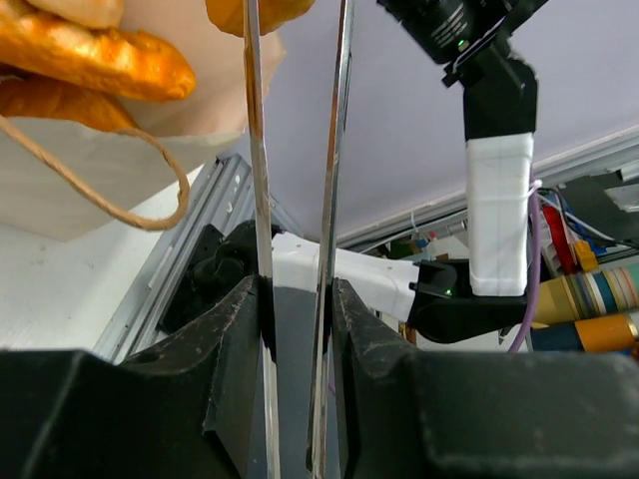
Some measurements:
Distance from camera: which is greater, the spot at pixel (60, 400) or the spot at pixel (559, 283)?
spot at pixel (559, 283)
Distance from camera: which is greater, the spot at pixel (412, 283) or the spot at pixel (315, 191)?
spot at pixel (315, 191)
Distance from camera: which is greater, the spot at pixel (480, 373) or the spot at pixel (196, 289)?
spot at pixel (196, 289)
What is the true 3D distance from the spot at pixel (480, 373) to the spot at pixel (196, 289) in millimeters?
564
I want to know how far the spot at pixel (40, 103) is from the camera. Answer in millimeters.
308
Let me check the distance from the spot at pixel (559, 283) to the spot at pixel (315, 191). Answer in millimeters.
2278
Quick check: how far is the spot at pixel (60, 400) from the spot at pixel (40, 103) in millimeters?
354
